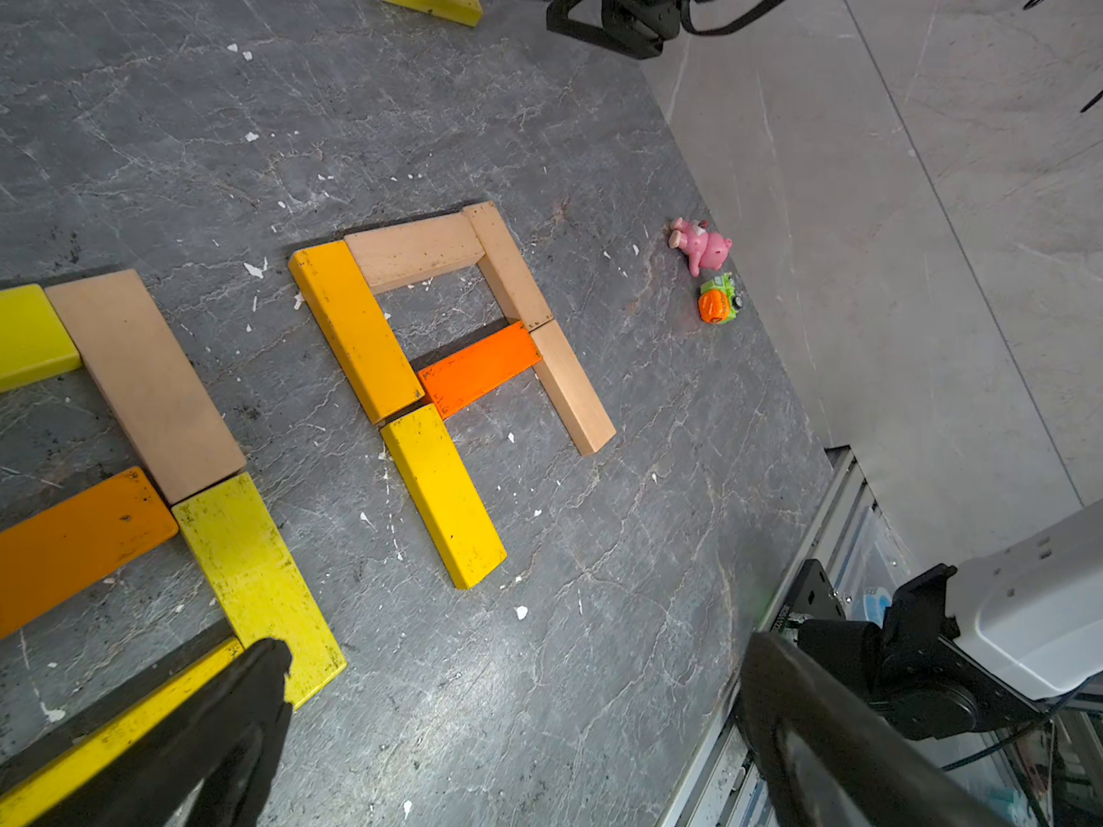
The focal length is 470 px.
Based on the photo, the length of the yellow bar located at (226, 524) is estimated at 9 centimetres.
